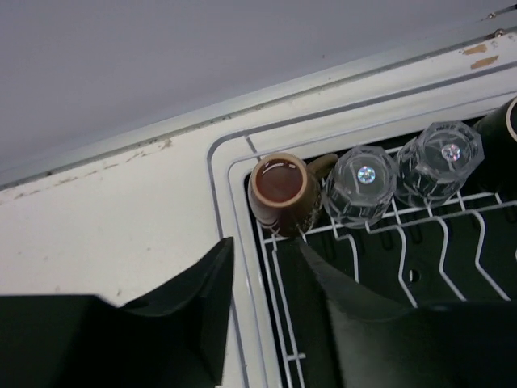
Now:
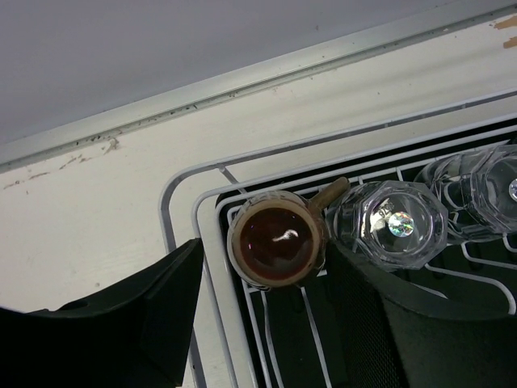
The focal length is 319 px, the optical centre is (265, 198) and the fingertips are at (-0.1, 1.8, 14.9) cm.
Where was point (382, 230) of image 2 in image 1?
[353, 179]
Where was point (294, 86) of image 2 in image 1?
[306, 99]
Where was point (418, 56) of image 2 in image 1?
[404, 76]
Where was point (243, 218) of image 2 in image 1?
[258, 165]
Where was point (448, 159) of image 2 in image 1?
[410, 141]
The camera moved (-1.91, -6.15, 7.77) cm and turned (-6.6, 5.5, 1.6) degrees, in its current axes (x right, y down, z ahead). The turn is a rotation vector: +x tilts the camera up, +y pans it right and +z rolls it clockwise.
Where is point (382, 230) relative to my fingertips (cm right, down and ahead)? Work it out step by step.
In image 1: (353, 179)
Lens distortion: small
Corrected for the turn = (353, 179) rotated by (6.6, -5.5, -1.6) degrees = (321, 140)
Shift in y = 140 - 230 = -90 px
Pixels from centre = 140 - 198 = -58 px
Depth = (focal length · move down - pixels from centre · move ahead) / shift = (319 · (-6.15) - (-58) · 7.77) / (-90) = (-1961.85 - (-450.66)) / (-90) = -1511.19 / (-90) = 16.8 cm
Right of the camera = (x - centre x) · depth / focal length = (382 - 265) · 16.8 / 319 = 6.2 cm
Down from the camera = (y - centre y) · depth / focal length = (230 - 198) · 16.8 / 319 = 1.7 cm
From the fingertips = (right, down, depth) - fingertips = (6.2, 1.7, 16.8) - (-0.1, 1.8, 14.9) = (6.3, -0.1, 1.9) cm
Would closing now pinch that exact spot? no
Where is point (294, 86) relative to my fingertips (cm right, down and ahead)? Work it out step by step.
In image 1: (306, 99)
Lens distortion: small
Corrected for the turn = (306, 99) rotated by (6.6, -5.5, -1.6) degrees = (273, 57)
Shift in y = 57 - 86 = -29 px
Pixels from centre = 57 - 198 = -141 px
Depth = (focal length · move down - pixels from centre · move ahead) / shift = (319 · (-6.15) - (-141) · 7.77) / (-29) = (-1961.85 - (-1095.57)) / (-29) = -866.28 / (-29) = 29.9 cm
Right of the camera ≈ 2.8 cm
Down from the camera ≈ -10.7 cm
From the fingertips = (right, down, depth) - fingertips = (2.8, -10.7, 29.9) - (-0.1, 1.8, 14.9) = (2.9, -12.5, 15.0) cm
Would closing now pinch that exact spot? no
